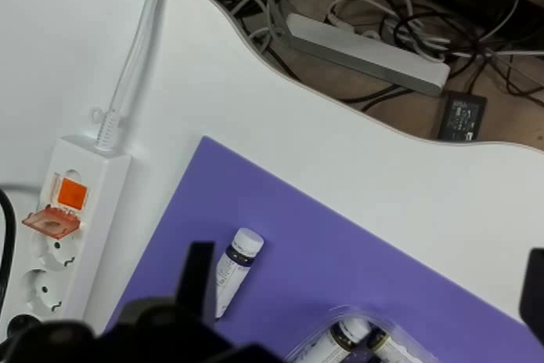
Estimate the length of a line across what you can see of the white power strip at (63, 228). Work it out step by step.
Physical size ≈ 15.6 cm
Opposite edges: (37, 317), (91, 138)
Size in pixels = sqrt((91 - 37)^2 + (317 - 138)^2) = 187 px
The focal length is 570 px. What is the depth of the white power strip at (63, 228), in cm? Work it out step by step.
Depth = focal length * physical size / size in pixels = 570 * 15.6 / 187 = 47.6 cm
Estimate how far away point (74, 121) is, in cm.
47.7
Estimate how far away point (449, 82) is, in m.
1.088
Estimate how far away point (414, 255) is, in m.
0.431
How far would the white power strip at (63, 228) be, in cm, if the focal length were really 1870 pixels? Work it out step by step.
Depth = focal length * physical size / size in pixels = 1870 * 15.6 / 187 = 156.0 cm
